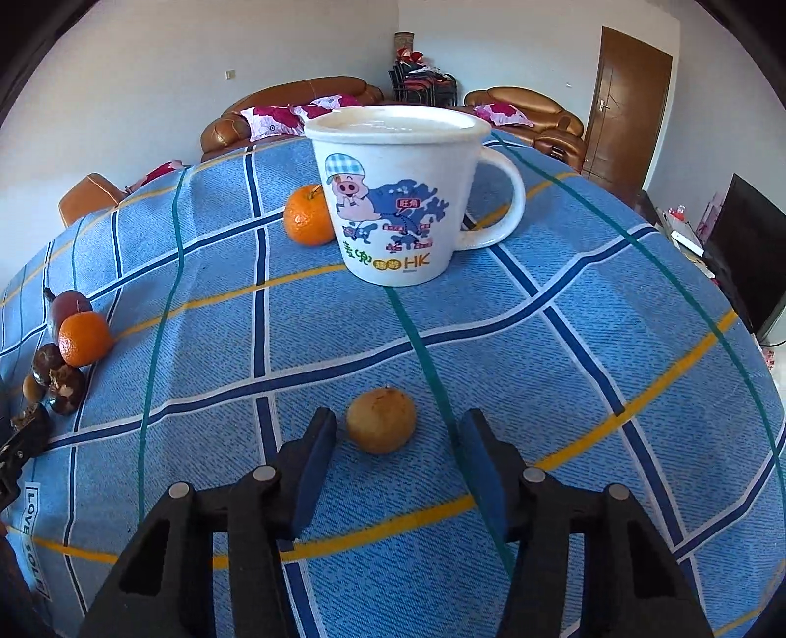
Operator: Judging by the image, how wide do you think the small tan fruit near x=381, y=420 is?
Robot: 2.7 cm
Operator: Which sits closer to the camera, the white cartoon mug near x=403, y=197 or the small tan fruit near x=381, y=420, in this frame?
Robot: The small tan fruit
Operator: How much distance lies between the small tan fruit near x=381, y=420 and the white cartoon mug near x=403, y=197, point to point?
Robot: 9.9 cm
